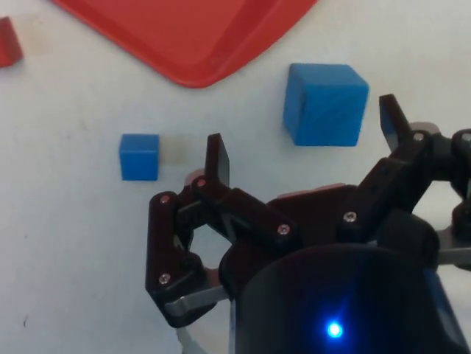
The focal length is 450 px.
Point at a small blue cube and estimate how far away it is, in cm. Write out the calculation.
Position in the image: (140, 156)
Edges: (139, 134), (139, 180)
Apparent span = 180 - 134 = 46 px
True span ~ 3.8 cm
Depth = focal length * true span / apparent span = 450 * 3.8 / 46 = 37.2 cm
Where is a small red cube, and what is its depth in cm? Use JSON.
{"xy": [8, 42], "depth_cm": 31.1}
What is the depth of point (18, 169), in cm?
38.0
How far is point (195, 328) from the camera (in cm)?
49.0
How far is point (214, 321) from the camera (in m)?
0.495
